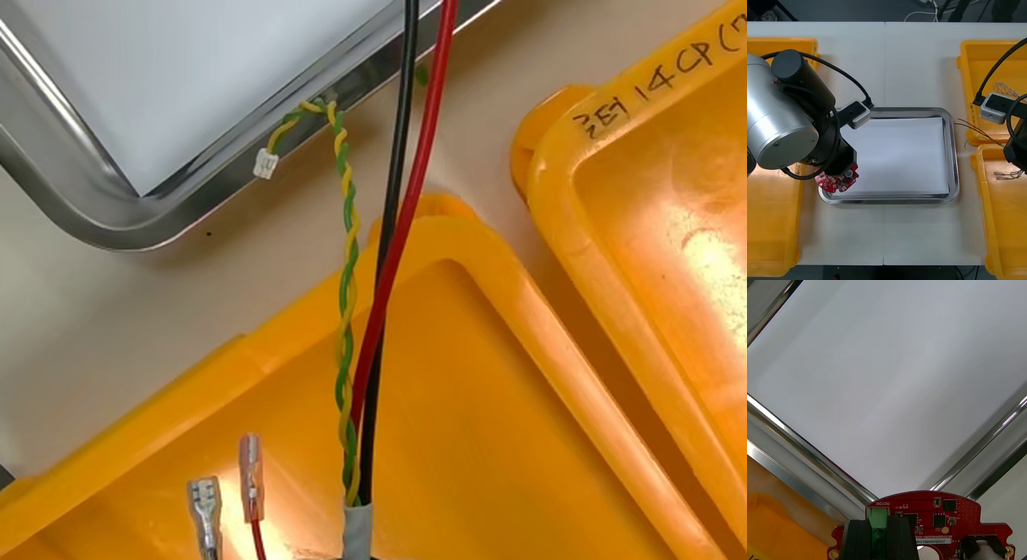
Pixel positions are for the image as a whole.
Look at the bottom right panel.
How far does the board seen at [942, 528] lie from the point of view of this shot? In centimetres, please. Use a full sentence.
The board seen at [942, 528] has a depth from the camera of 11.6 cm.
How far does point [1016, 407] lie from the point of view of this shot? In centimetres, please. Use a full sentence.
Point [1016, 407] has a depth from the camera of 22.2 cm.
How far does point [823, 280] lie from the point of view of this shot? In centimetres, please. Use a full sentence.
Point [823, 280] has a depth from the camera of 18.0 cm.
